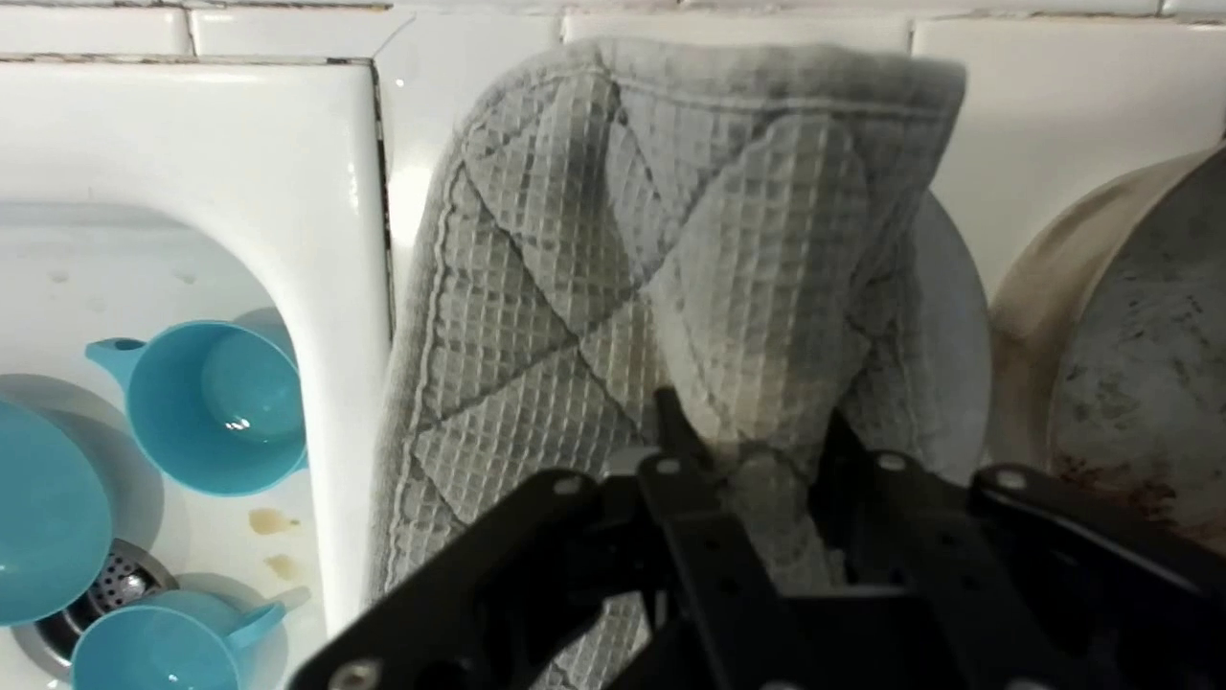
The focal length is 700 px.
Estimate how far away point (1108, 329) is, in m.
0.24
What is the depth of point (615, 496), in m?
0.12
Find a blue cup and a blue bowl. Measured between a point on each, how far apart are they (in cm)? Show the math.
Blue cup: pixel (206, 379), depth ~ 40.3 cm
Blue bowl: pixel (57, 528), depth ~ 41.9 cm
Gap across the image ~ 13.3 cm
Depth gap = 41.9 - 40.3 = 1.6 cm
Total distance = sqrt(gap across the image**2 + depth gap**2) = sqrt(13.3**2 + 1.6**2) = 13.4 cm
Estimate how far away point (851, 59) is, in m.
0.12
